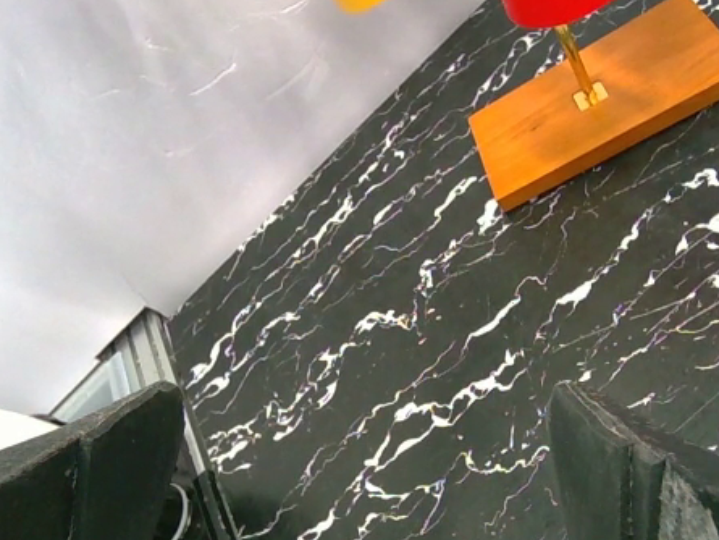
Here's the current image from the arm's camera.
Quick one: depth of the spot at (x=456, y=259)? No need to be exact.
Somewhere near 0.56 m.
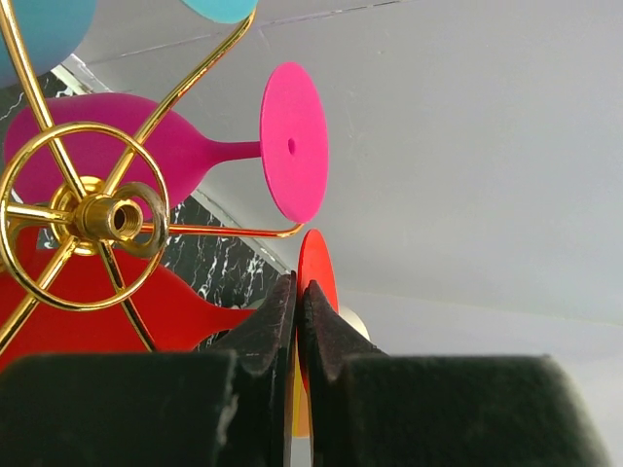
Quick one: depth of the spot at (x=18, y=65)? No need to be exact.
Somewhere near 0.09 m.
